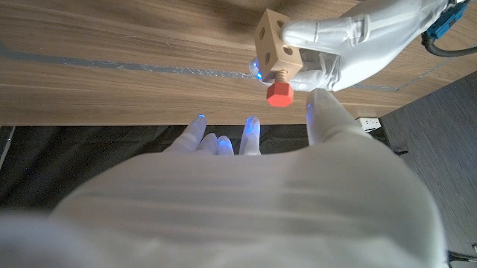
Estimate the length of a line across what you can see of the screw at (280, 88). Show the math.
Real size ≈ 2.1 cm
Opposite edges: (268, 88), (291, 88)
Size in the image = 291 - 268 = 23 px
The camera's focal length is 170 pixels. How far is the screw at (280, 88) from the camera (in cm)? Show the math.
Distance = focal length * real size / size in the image = 170 * 2.1 / 23 = 15.5 cm
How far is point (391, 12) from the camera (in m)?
0.151
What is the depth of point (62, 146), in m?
0.465
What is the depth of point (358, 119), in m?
0.799
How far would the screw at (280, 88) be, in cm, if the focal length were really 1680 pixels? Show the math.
Distance = focal length * real size / size in the image = 1680 * 2.1 / 23 = 153.4 cm
